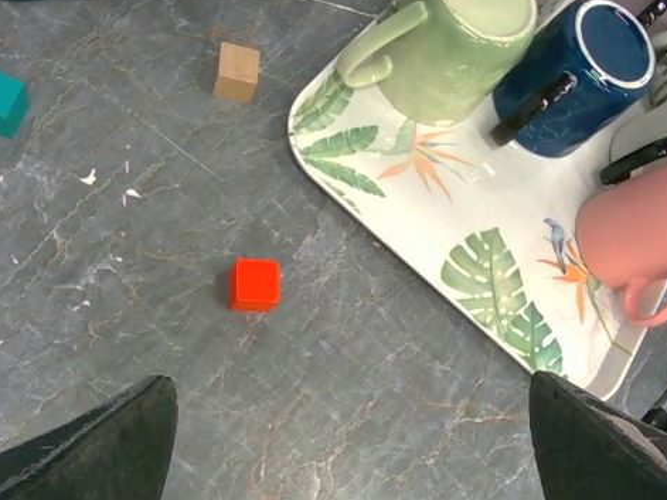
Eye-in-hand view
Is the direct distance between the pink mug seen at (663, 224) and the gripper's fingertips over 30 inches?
No.
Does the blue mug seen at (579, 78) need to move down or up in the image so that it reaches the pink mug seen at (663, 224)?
down
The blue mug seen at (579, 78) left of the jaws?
No.
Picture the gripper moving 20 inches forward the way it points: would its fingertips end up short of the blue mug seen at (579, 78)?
No.
